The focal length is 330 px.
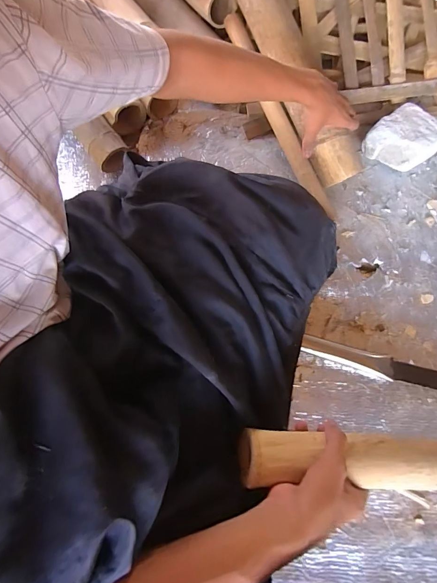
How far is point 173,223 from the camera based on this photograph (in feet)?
1.520

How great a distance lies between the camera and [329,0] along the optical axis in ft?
2.108

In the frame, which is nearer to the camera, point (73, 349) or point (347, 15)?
point (73, 349)

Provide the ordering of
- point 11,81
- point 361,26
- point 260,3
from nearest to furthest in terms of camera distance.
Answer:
point 11,81, point 260,3, point 361,26

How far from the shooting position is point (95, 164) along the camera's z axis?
0.660 meters

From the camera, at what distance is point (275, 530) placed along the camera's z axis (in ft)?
1.242

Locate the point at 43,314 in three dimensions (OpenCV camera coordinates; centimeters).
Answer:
(-18.7, 1.7, 36.9)

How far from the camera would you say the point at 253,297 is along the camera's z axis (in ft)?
1.589

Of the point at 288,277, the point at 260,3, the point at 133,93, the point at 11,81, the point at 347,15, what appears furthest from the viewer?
the point at 347,15

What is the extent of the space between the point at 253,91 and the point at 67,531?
1.690 feet

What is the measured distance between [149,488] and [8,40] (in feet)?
1.260

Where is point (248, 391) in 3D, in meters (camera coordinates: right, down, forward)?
(0.039, 0.117, 0.463)

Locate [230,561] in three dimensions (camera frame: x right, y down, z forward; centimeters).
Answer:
(1.1, 23.5, 36.1)

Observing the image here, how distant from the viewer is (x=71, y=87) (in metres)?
0.240

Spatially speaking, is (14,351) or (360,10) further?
(360,10)

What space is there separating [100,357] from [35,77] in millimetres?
271

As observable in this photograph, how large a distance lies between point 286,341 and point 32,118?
1.356 feet

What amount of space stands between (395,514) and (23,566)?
468 millimetres

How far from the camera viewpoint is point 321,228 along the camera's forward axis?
51.5cm

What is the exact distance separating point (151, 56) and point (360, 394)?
0.565 metres

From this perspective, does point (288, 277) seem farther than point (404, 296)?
No

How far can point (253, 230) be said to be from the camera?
0.484m

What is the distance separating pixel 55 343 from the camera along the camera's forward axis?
370 millimetres
